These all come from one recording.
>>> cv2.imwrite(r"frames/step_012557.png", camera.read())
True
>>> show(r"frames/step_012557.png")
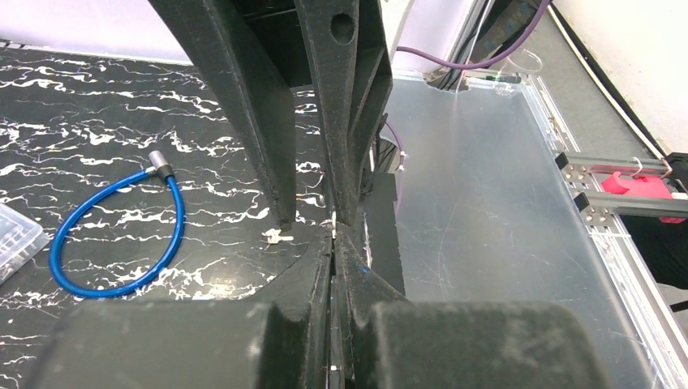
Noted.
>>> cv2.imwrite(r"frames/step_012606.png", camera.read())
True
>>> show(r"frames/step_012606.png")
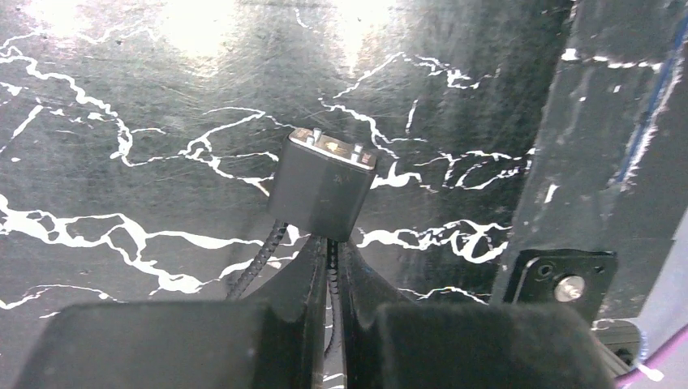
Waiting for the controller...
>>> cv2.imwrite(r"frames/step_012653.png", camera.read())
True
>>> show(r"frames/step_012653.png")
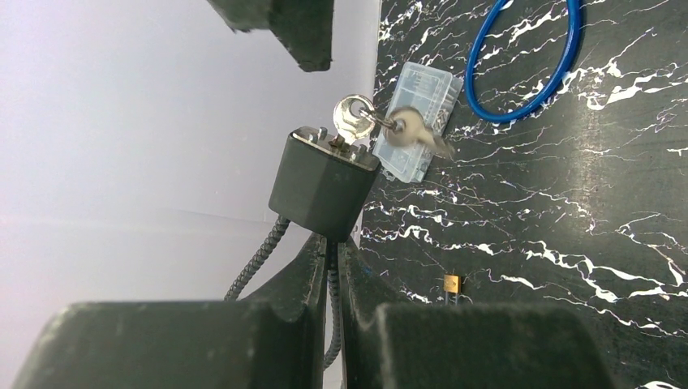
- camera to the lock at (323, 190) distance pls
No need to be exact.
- 12 cm
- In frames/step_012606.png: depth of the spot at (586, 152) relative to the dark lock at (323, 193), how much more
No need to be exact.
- 8 cm
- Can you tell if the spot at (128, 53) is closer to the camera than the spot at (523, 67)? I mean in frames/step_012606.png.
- Yep
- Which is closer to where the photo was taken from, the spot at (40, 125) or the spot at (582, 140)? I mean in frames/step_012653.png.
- The spot at (582, 140)
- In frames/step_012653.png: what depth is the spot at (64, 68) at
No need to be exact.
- 59 cm
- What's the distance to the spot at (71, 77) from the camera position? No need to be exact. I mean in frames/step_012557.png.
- 71 cm
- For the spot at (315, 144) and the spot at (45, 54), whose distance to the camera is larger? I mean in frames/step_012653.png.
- The spot at (45, 54)
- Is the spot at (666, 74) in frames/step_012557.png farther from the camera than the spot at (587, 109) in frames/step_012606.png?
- Yep
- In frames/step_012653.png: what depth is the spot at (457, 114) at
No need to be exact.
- 60 cm
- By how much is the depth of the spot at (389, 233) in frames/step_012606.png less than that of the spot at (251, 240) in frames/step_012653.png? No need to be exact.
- 55 cm
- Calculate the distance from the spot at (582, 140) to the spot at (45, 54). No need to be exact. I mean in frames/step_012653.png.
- 81 cm
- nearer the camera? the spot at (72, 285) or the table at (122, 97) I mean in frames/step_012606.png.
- The table at (122, 97)
